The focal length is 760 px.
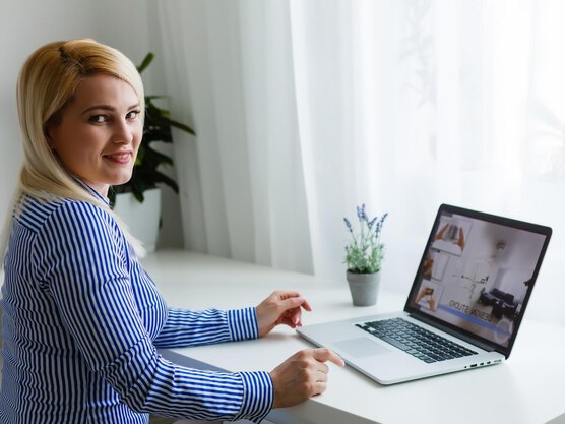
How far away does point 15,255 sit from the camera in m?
1.17

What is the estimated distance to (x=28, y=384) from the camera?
3.97 feet

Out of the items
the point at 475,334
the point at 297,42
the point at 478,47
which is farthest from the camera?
the point at 297,42

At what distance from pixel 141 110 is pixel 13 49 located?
4.17 ft

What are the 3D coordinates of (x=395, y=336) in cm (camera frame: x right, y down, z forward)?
(21, 23, 143)

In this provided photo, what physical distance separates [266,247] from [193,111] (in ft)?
1.70

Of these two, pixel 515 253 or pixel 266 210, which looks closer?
pixel 515 253

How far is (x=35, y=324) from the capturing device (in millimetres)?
1176

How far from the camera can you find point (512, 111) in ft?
5.18

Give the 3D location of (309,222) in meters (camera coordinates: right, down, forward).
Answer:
(0.07, 0.03, 2.06)

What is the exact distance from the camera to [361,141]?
74.4 inches

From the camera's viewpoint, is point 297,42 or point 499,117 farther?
point 297,42

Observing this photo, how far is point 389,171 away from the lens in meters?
1.85

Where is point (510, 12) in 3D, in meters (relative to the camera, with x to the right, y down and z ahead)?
(0.47, -0.41, 1.55)

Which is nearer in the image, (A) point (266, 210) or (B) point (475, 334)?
(B) point (475, 334)

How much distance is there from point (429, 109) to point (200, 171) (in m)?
0.90

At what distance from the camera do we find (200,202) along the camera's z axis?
2.50 metres

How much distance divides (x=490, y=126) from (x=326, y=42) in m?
0.53

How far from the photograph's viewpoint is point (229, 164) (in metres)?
2.32

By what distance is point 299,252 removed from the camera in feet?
7.05

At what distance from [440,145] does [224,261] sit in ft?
2.81

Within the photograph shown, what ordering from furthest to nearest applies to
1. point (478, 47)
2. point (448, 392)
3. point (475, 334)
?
point (478, 47) > point (475, 334) > point (448, 392)

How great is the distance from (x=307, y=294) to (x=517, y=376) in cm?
69
